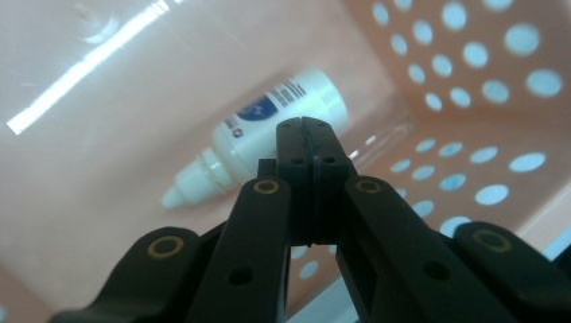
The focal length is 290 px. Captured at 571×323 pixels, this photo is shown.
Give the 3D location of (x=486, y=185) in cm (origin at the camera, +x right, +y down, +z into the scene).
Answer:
(6.4, 0.7, 9.2)

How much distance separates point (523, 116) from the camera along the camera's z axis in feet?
0.32

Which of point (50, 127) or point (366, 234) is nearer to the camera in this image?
point (366, 234)

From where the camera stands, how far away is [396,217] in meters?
0.07

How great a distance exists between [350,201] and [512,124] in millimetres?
72

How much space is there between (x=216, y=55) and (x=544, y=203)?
128 millimetres

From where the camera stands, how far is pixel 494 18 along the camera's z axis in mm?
85

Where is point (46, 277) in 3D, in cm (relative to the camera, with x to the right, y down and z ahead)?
(-10.8, 5.2, 13.1)

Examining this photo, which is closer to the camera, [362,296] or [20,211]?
[362,296]

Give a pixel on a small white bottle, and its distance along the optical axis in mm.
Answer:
(270, 127), 108 mm

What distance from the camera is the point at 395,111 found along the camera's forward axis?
149 millimetres

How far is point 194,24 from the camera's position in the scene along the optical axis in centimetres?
12.8

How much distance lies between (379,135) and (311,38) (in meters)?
0.06

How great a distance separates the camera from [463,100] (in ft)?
0.38

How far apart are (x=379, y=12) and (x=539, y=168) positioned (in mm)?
82

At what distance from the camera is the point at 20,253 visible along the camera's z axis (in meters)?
0.13

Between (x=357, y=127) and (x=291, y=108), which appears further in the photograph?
(x=357, y=127)

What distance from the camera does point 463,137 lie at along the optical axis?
117 millimetres
